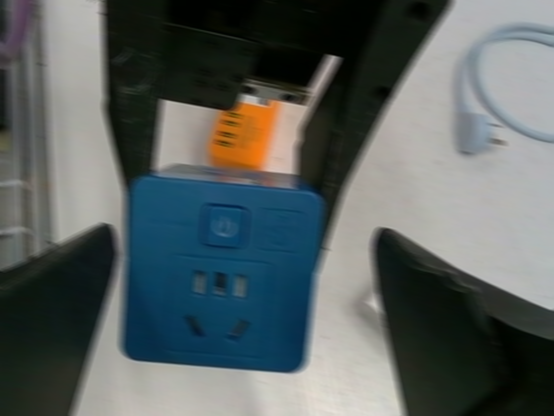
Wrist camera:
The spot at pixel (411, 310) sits 11.7cm from the camera.
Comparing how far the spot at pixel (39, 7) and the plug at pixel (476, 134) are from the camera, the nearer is the plug at pixel (476, 134).
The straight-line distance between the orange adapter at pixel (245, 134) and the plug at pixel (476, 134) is 20.8cm.
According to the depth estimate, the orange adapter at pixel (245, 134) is 41.0cm from the camera.
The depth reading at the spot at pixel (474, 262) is 40.6cm.
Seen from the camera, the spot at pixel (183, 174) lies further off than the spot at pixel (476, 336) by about 6.9cm.
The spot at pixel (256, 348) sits 14.8cm from the camera.
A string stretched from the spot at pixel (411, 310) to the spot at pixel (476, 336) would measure 3.5cm.
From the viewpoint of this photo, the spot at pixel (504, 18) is 53.6cm away.
